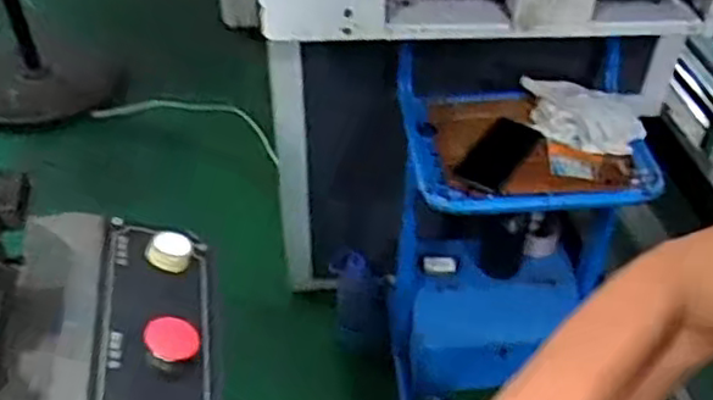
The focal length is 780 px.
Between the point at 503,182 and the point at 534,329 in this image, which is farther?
the point at 534,329

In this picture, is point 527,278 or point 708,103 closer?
point 527,278

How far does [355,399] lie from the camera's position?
1.492 metres

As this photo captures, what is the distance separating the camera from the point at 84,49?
2.134 metres

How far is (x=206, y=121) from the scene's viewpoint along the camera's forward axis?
7.208ft

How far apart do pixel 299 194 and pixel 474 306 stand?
1.280 ft

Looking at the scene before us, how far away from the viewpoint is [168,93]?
2.187m

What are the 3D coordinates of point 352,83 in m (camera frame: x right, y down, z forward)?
(-0.004, -0.190, 1.302)

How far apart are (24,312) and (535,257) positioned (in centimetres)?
101.2

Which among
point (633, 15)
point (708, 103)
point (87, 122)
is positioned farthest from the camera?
point (87, 122)

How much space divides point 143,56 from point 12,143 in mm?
403

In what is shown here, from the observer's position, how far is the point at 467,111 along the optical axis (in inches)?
48.01

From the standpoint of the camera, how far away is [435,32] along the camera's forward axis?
0.941 meters

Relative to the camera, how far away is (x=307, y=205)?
1507 millimetres

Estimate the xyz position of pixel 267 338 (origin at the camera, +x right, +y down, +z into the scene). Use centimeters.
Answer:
(-16.6, 26.3, 151.0)

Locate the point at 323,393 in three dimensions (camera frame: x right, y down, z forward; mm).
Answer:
(-60, 362, 1473)

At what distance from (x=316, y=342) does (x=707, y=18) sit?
92.9 centimetres

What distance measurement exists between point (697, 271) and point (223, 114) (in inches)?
73.79

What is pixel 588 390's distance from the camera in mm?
434

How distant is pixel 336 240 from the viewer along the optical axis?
1561mm

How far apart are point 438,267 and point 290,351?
32.4 centimetres

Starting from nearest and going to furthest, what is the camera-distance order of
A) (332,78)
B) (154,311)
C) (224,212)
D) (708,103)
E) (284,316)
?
(154,311) → (332,78) → (284,316) → (708,103) → (224,212)

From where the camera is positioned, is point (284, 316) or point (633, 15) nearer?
point (633, 15)
